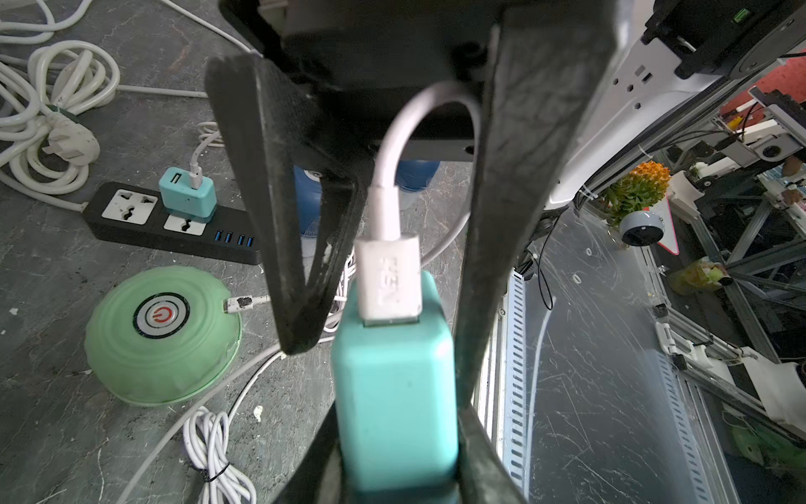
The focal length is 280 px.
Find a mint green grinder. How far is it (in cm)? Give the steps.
Location: (163, 337)
Edge pixels: (134, 276), (192, 396)
Apparent size = sqrt((192 - 134)^2 + (396 - 276)^2) = 133 px
Actual size ≈ 8.9 cm
Distance = focal length * actual size / apparent size = 280 * 8.9 / 133 = 18.7 cm
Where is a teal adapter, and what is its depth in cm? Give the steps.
Location: (390, 363)
Edge pixels: (335, 387), (454, 376)
Apparent size = sqrt((454 - 335)^2 + (387 - 376)^2) = 120 px
Actual size ≈ 2.7 cm
Distance = focal length * actual size / apparent size = 280 * 2.7 / 120 = 6.3 cm
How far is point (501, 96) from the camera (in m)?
0.053
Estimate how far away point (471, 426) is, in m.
0.071
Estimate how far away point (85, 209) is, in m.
0.268
